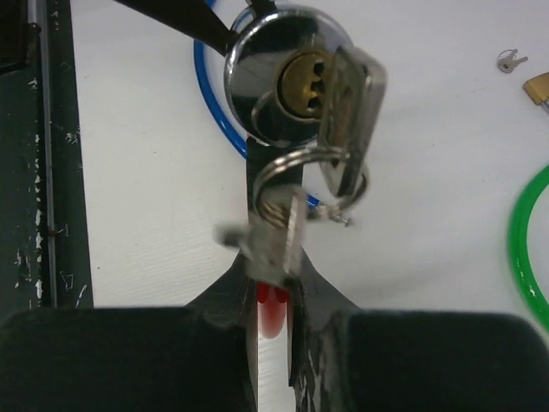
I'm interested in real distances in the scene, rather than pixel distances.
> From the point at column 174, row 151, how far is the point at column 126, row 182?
0.055 m
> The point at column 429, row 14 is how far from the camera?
0.388 m
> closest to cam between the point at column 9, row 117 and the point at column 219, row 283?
the point at column 219, row 283
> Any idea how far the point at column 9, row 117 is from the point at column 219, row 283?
0.402 m
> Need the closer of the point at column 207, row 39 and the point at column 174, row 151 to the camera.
the point at column 207, row 39
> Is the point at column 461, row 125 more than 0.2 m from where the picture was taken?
yes
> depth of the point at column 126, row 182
0.332 m
